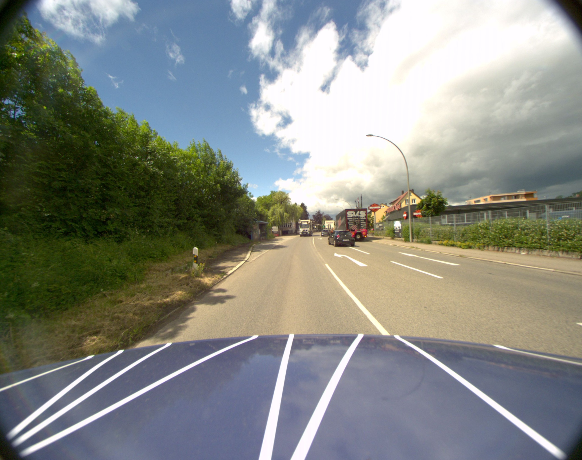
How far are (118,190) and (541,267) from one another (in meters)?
15.3

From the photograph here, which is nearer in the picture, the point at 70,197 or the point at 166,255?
the point at 70,197

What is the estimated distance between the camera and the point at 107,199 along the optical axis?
6.91 metres

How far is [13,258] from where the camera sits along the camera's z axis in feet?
14.4

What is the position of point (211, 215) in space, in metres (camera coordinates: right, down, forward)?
(-6.61, -1.41, 16.68)

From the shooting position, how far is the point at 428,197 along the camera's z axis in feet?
64.6

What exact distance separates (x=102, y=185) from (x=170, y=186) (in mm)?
3965

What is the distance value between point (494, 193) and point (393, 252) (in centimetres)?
8338

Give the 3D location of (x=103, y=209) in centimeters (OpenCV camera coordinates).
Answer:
(-679, -82, 734)

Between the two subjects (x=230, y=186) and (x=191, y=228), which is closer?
(x=191, y=228)

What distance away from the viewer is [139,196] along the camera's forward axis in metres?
8.67

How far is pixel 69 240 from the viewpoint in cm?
604

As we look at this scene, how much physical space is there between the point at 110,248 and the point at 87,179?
220cm

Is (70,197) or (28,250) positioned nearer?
(28,250)

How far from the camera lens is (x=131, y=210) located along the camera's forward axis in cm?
836

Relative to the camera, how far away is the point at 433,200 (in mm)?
19730

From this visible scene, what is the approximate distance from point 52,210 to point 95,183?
154 cm

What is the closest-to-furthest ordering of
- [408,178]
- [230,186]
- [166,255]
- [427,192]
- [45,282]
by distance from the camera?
[45,282] → [166,255] → [230,186] → [408,178] → [427,192]

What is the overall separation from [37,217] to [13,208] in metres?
0.67

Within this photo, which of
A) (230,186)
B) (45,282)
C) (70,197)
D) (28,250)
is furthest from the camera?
(230,186)

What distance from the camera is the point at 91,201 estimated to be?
6762 mm

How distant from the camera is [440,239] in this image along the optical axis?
15176 millimetres

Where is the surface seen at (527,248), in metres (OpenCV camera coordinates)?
(10.61, 0.72, 9.23)
